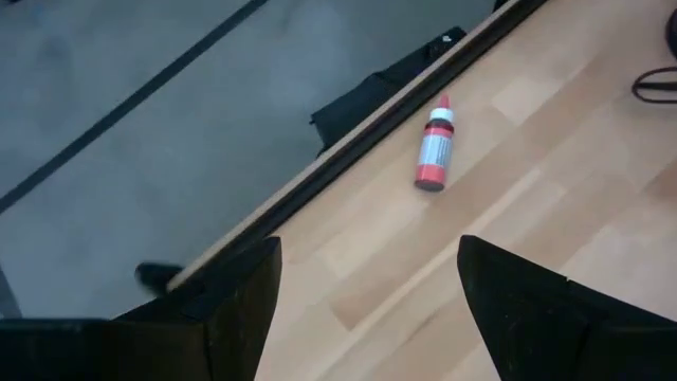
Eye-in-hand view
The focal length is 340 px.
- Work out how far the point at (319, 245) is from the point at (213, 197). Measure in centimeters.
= 108
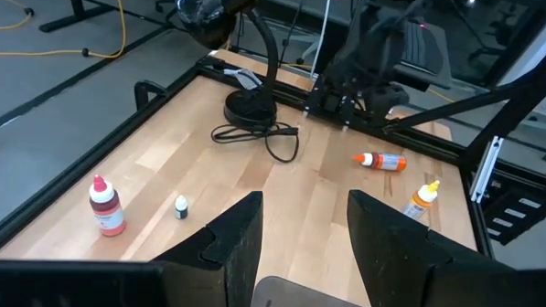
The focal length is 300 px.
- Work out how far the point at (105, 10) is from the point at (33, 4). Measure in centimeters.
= 58
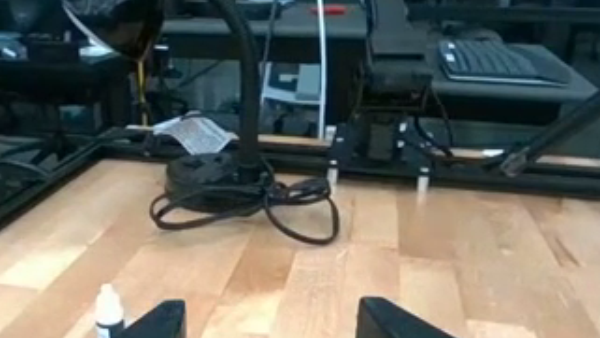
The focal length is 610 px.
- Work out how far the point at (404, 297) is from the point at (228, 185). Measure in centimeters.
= 23
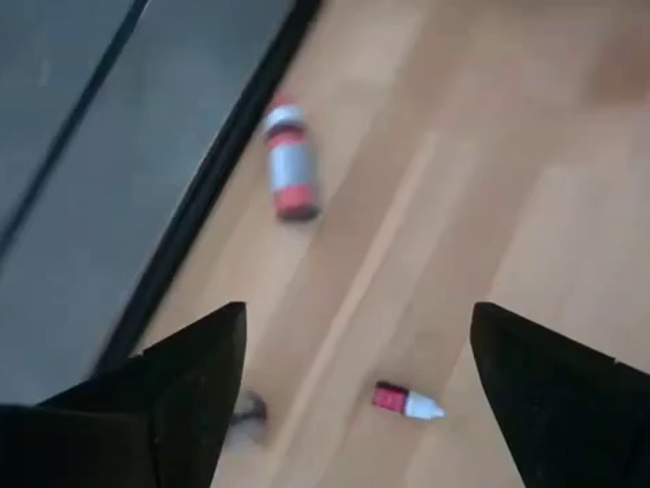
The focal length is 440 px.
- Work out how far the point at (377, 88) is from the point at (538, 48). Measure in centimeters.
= 14
